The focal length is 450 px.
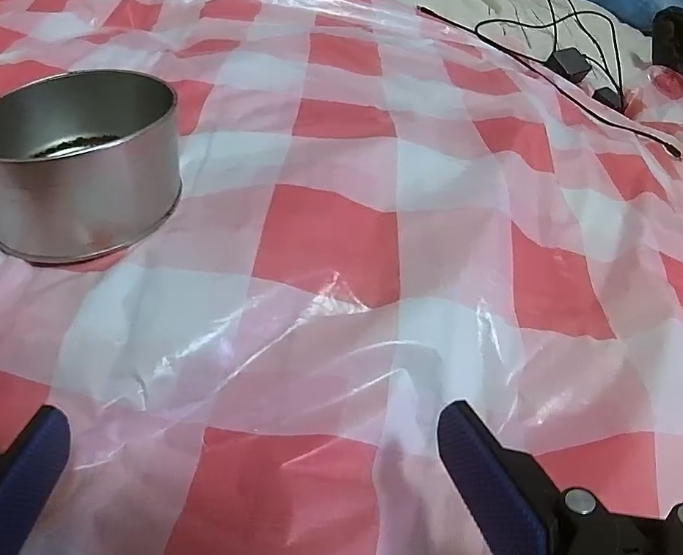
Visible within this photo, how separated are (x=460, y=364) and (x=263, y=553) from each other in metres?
0.09

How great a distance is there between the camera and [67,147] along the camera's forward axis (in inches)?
7.64

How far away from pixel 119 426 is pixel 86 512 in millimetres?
29

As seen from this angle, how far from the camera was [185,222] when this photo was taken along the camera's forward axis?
0.581ft

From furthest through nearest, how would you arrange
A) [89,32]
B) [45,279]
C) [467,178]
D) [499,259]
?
[89,32]
[467,178]
[499,259]
[45,279]

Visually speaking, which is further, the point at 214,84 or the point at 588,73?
the point at 588,73

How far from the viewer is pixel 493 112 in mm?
283

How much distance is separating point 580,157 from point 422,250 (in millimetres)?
173

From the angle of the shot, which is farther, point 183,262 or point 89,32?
point 89,32

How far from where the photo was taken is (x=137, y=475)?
0.11 metres

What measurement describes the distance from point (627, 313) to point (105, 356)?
0.22 meters

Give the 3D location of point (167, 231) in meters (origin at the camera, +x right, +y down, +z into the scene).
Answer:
(-0.070, -0.019, 0.174)

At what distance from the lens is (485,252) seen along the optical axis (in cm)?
18.5

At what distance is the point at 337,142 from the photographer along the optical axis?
0.23 meters

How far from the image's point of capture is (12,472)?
0.217 feet

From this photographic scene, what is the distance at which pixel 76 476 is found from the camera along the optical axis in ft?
0.34

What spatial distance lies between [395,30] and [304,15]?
0.309 ft

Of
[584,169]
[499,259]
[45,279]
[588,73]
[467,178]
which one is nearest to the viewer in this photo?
[45,279]

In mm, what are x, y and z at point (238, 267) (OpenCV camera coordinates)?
(-37, -4, 161)

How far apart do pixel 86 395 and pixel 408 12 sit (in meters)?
0.51

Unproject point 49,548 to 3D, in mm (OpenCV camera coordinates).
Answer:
(-73, 72, 84)

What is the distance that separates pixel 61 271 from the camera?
0.16 metres

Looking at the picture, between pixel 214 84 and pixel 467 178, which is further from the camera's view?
pixel 214 84
